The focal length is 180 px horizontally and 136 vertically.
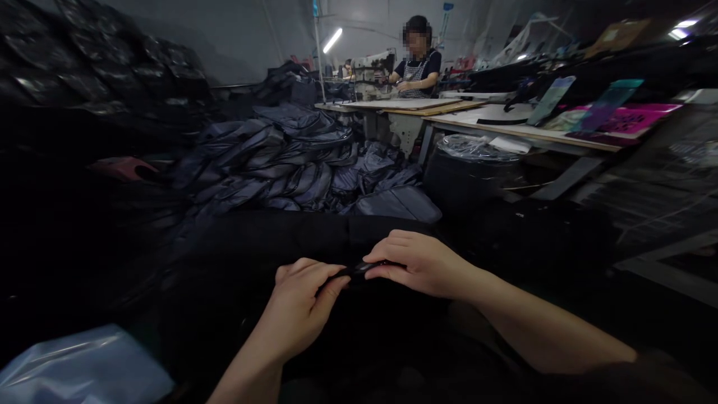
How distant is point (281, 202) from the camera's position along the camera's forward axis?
3.673ft

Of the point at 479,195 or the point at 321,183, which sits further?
the point at 321,183

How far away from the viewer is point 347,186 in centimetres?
120.8

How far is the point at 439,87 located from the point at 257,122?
6.14 meters

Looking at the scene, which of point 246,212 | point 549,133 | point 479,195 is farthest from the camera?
point 246,212

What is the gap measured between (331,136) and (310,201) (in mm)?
624

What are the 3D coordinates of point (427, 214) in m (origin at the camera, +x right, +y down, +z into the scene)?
(0.344, 0.070, 0.961)

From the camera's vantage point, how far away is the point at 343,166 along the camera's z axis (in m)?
1.34

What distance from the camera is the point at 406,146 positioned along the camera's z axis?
1.33 m

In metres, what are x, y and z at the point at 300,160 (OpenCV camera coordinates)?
(-0.432, -0.397, 1.202)

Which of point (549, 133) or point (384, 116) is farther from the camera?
point (384, 116)

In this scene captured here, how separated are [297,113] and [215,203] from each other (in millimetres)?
1004

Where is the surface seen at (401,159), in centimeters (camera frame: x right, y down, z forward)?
(28.9, -45.0, 135.4)

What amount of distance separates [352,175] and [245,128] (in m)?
0.75

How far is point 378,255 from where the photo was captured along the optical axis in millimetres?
203

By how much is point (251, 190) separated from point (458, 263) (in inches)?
49.88

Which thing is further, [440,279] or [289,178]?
[289,178]

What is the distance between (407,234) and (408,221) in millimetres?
141

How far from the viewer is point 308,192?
1176 mm

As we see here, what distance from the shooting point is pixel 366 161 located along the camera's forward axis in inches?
48.74

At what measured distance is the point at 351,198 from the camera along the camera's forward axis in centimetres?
120.8

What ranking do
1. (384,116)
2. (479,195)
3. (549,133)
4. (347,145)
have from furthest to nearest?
(384,116) → (347,145) → (479,195) → (549,133)

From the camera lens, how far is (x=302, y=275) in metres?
0.20
